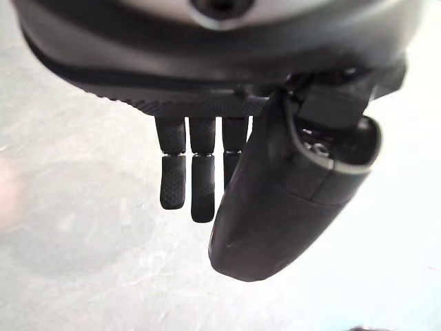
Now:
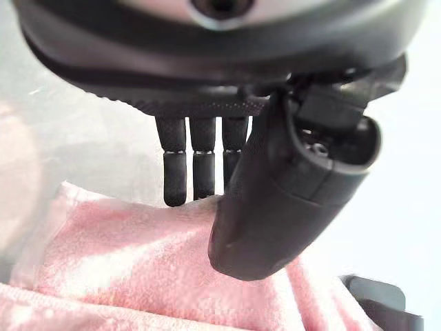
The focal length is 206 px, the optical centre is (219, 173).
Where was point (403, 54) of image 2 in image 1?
on the gripper
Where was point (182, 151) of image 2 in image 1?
on the gripper
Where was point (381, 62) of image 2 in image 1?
on the gripper
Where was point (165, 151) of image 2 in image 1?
on the gripper
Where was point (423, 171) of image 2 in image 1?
out of view
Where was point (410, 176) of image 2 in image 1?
out of view
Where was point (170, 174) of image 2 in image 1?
on the gripper
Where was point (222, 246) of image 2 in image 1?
on the gripper
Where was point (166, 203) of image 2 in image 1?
on the gripper
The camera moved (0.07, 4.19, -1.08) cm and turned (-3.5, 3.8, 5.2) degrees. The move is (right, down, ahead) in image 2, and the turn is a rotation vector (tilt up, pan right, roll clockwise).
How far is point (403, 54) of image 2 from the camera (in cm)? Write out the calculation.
In image 1: it moves with the camera, so can't triangulate
Depth: about 6.1 cm
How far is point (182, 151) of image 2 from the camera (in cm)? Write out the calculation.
In image 1: it moves with the camera, so can't triangulate
Depth: about 6.0 cm
